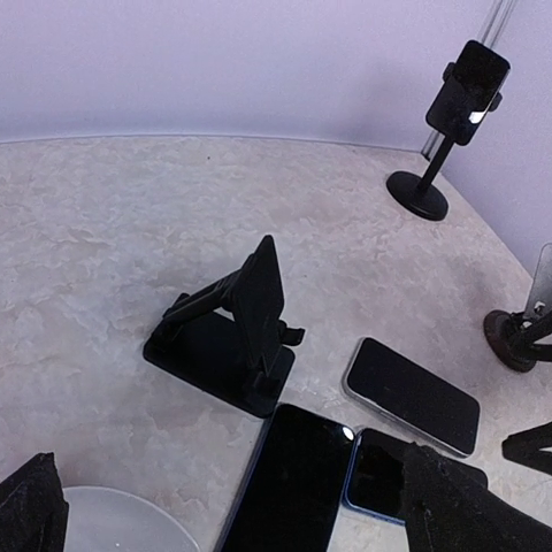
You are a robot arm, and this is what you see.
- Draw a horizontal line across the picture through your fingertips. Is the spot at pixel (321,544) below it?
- yes
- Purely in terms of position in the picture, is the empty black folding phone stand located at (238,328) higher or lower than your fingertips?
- higher
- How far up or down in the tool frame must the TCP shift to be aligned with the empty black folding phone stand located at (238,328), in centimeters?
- down 5.0 cm
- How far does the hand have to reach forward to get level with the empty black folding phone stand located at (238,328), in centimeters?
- 14.6 cm
